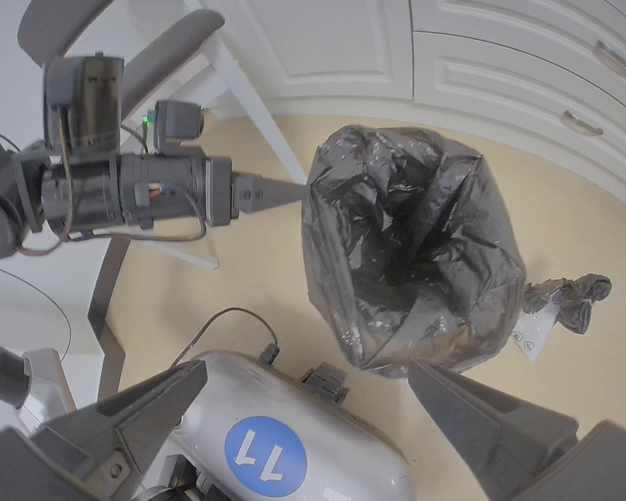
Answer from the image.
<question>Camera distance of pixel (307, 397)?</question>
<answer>~0.216 m</answer>
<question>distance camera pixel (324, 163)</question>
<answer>~0.249 m</answer>
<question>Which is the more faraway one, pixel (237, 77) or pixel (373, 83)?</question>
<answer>pixel (373, 83)</answer>
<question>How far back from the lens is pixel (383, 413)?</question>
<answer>~0.353 m</answer>
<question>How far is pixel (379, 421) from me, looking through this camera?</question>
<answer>~0.349 m</answer>
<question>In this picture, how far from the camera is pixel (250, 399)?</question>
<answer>~0.199 m</answer>
